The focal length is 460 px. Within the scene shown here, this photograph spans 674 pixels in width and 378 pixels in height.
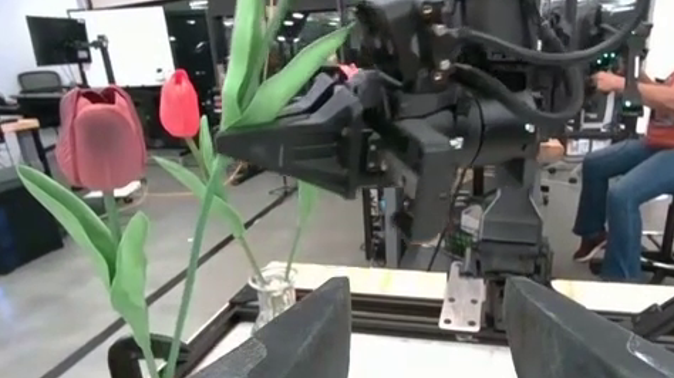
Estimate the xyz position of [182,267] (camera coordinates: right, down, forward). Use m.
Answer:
(-0.928, 0.484, 2.882)

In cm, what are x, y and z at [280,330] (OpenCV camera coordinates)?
(-0.9, 2.4, 7.7)

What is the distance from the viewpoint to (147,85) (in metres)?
5.329

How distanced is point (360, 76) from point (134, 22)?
556.9 cm

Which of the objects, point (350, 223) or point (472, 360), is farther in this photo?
point (350, 223)

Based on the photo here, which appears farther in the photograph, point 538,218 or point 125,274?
point 538,218

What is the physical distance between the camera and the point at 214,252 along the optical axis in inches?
120.92

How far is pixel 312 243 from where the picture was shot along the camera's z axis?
119.03 inches

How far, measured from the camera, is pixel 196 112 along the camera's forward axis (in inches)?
15.16

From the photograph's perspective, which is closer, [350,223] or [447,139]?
[447,139]

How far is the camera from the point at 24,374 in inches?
78.22

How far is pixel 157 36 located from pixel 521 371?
5.680m

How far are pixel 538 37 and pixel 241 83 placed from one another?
0.200 meters

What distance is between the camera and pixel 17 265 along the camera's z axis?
3.059 meters

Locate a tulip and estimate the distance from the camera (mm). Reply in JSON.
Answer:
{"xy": [246, 49], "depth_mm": 254}

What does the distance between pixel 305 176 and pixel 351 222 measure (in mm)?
3059

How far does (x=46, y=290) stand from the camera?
2742mm

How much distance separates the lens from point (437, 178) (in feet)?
0.711
